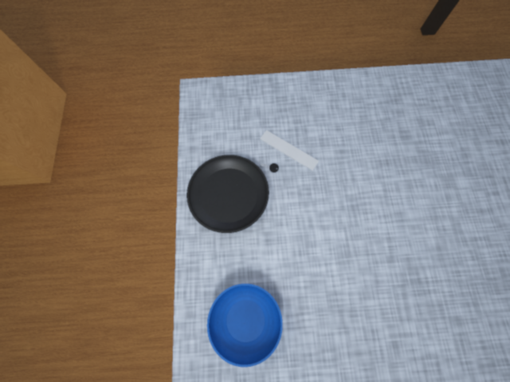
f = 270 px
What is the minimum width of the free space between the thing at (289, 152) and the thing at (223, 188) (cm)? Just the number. 6.2
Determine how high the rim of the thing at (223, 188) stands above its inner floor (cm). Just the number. 1.6
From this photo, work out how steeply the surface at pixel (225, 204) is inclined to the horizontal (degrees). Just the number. 0
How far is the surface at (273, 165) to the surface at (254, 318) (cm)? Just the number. 29.4
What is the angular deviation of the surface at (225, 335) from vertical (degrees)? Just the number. 59
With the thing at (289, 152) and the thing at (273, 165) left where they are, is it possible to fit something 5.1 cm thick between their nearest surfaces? no
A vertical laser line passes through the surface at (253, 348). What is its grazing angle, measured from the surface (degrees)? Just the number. 57
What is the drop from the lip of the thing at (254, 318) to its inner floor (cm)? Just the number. 3.2
